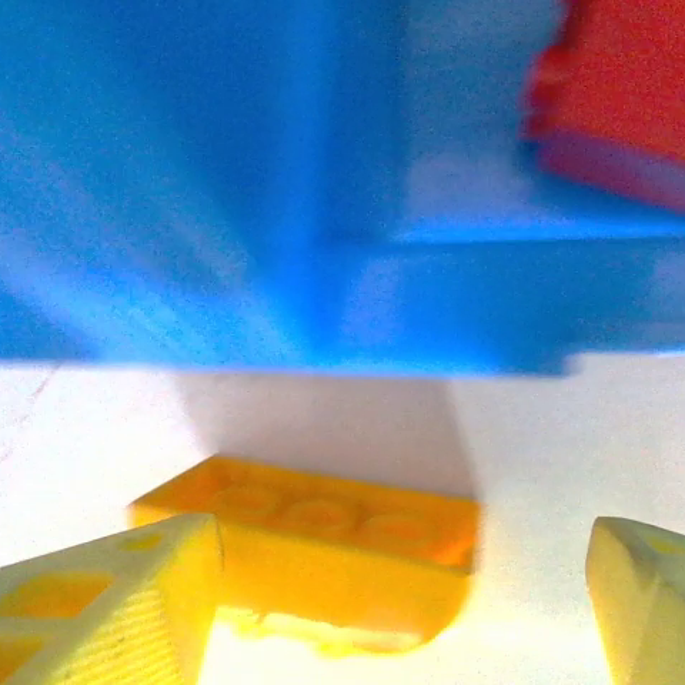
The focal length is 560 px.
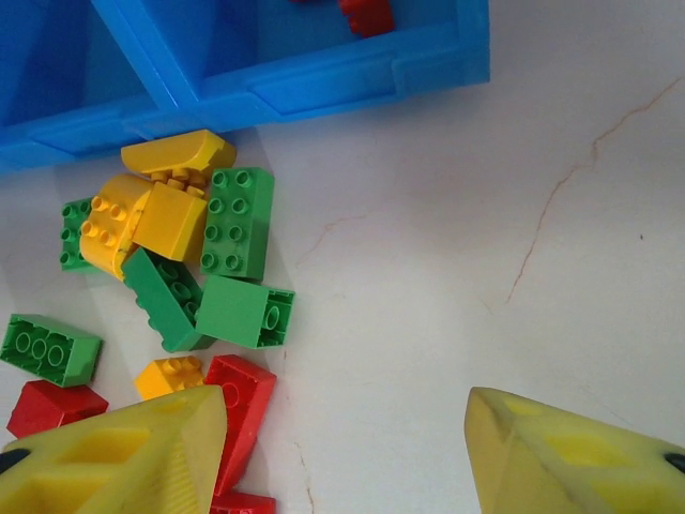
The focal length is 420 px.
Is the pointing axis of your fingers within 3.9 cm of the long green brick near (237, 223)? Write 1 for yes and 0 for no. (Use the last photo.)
0
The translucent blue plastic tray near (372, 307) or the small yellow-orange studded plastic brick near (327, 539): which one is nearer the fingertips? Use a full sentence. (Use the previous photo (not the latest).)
Relative to the fingertips, the closer of the translucent blue plastic tray near (372, 307) and the small yellow-orange studded plastic brick near (327, 539) is the small yellow-orange studded plastic brick.
